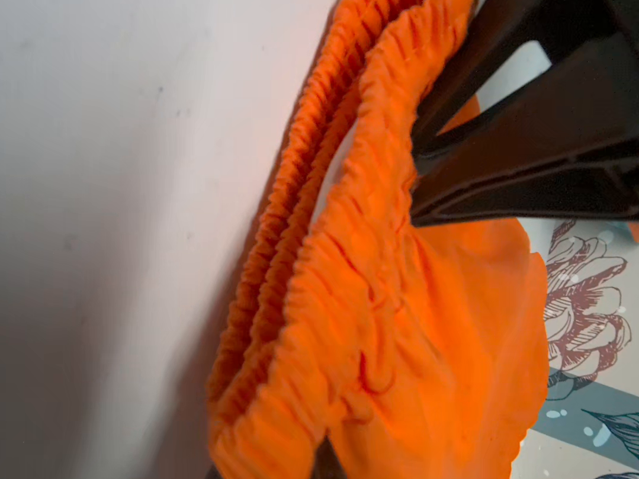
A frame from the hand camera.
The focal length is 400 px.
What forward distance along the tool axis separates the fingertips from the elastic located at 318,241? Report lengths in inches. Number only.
0.7
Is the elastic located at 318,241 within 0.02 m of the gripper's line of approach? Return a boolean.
False
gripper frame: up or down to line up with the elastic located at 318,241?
up
